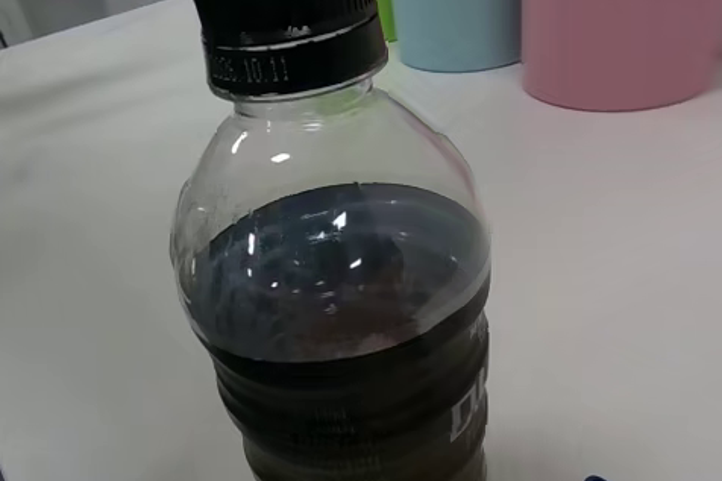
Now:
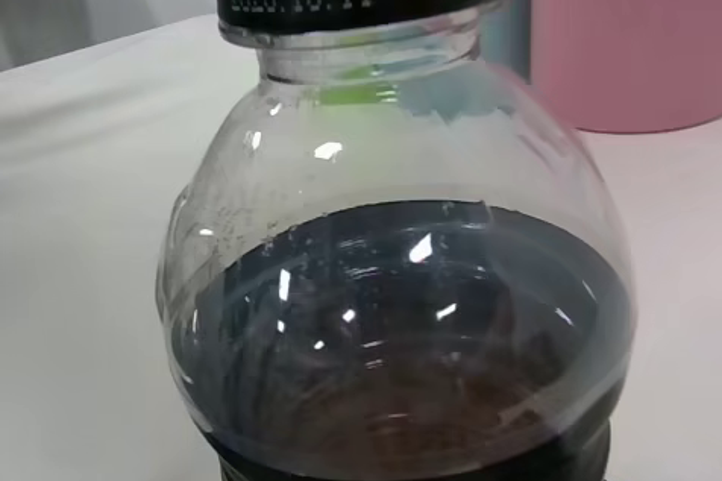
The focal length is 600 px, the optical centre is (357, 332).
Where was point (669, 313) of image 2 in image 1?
[617, 276]
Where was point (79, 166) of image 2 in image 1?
[101, 138]
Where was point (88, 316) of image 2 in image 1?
[113, 275]
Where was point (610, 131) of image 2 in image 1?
[592, 109]
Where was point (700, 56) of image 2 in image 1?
[674, 39]
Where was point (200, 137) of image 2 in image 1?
[213, 111]
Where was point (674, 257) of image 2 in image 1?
[630, 227]
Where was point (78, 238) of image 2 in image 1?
[102, 206]
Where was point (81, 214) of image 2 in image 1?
[104, 184]
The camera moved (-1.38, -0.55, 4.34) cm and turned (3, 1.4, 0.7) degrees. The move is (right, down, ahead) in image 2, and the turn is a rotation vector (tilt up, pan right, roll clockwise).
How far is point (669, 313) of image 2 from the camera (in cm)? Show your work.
Match in image 1: (617, 276)
Lens distortion: small
With the camera's turn undone = (617, 276) rotated by (-3, -1.4, -0.7) degrees = (598, 305)
Shift in x = 598 − 669 = -71 px
Pixels from centre = 598 − 357 = 241 px
Depth = (focal length × move right − pixels from centre × move ahead) ÷ shift = (600 × (-1.38) − 241 × 4.34) ÷ (-71) = (-828 − 1045.94) ÷ (-71) = -1873.94 ÷ (-71) = 26.4 cm
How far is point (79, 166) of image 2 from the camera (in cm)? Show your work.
Match in image 1: (101, 138)
Lens distortion: small
With the camera's turn undone = (101, 138) rotated by (-3, -1.4, -0.7) degrees = (85, 173)
Shift in y = 173 − 166 = 7 px, too small to triangulate
Depth ≈ 52.2 cm
